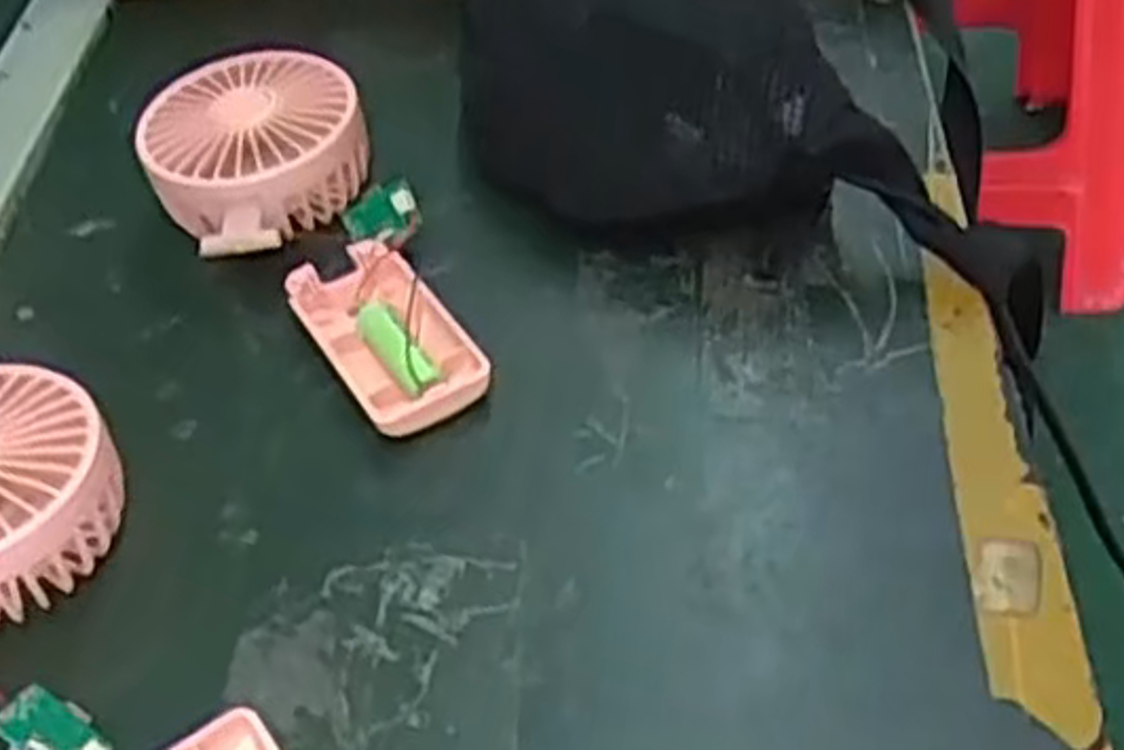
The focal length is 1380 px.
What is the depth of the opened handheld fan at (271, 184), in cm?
53.1
